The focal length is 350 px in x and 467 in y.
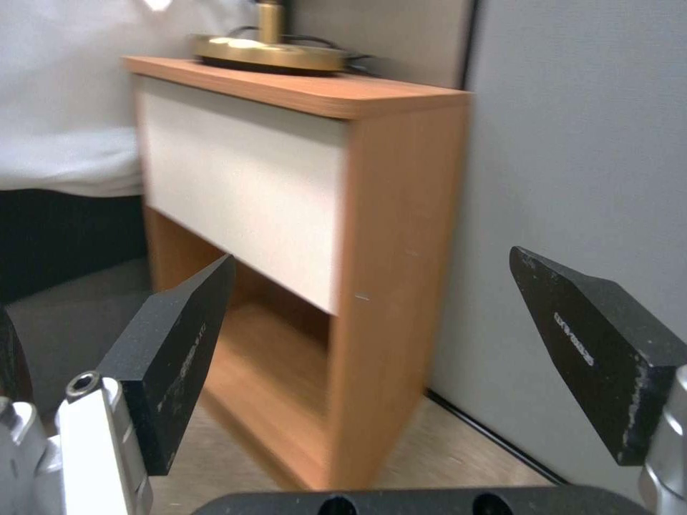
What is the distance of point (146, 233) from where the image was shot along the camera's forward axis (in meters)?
0.63

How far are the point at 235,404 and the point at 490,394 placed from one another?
1.521 feet

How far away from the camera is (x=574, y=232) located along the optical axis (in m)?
0.49

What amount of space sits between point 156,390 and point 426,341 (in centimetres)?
61.7

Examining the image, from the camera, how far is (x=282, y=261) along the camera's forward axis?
42.5cm

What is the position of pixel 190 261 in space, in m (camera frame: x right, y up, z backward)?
(-0.294, -0.007, -0.667)

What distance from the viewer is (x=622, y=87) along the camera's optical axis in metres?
0.41

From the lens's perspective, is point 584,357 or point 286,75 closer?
point 584,357

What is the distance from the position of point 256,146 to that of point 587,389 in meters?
0.35

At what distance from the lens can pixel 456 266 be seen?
2.069ft

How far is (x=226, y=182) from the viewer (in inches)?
17.18

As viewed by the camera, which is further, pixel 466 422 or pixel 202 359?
pixel 466 422

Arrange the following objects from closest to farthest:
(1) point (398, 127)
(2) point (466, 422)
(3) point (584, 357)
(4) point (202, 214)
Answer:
(3) point (584, 357)
(1) point (398, 127)
(4) point (202, 214)
(2) point (466, 422)

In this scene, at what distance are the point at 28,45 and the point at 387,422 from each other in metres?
0.63

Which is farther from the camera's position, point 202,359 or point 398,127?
point 398,127

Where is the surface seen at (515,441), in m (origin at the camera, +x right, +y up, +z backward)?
(0.323, -0.263, -0.655)

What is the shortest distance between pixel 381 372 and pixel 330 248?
0.625 ft

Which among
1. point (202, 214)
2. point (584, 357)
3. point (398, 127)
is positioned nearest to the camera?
point (584, 357)

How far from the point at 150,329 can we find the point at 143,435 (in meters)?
0.02

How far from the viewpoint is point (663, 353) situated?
0.248ft

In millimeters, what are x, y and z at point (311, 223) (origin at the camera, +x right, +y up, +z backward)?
(-35, 27, -377)

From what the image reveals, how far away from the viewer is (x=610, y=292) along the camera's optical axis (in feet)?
0.30

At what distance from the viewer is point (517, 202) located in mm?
523
